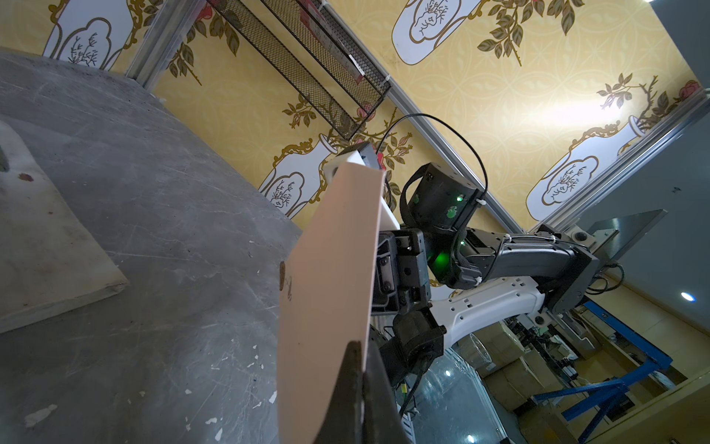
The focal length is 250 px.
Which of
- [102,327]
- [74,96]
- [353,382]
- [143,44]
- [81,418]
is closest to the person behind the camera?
[353,382]

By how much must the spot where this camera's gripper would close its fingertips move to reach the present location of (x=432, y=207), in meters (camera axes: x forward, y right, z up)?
(0.163, 0.078, 0.058)

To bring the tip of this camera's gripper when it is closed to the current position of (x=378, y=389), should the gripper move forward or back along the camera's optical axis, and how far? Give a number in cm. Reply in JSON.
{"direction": "back", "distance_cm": 2.6}

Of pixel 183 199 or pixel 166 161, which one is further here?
pixel 166 161

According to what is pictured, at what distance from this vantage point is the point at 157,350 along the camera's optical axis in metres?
0.245

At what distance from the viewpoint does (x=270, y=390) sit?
0.986 feet

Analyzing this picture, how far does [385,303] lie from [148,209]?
0.364 meters

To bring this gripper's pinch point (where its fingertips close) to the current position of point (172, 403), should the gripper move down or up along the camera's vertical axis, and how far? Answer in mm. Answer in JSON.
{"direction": "down", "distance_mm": 111}

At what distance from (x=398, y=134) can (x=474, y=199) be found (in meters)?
0.456

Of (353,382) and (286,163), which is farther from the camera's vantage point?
(286,163)

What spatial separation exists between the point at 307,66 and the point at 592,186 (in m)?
0.806

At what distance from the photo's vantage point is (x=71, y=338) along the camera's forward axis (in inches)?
8.17

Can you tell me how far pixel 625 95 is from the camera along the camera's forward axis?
62.4cm

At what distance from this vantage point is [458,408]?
0.607 metres

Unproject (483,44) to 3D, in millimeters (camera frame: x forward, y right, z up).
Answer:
(605, 309, 391)

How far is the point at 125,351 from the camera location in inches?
8.92

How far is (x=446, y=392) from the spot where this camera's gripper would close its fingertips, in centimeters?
67.8

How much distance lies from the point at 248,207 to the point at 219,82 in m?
0.334

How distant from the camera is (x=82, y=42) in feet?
1.516

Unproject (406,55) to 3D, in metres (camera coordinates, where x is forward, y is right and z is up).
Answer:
(0.614, 0.123, 0.370)

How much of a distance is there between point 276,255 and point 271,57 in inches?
16.55

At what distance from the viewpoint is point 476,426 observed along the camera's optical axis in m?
0.611

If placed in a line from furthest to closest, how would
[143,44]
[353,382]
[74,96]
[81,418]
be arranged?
[143,44] → [74,96] → [81,418] → [353,382]

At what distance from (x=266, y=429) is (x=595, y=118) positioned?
36.43 inches

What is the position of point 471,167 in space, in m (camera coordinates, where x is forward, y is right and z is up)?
(0.680, 0.313, 0.121)

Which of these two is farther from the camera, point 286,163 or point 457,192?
point 286,163

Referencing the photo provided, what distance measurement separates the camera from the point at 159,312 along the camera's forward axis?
0.270m
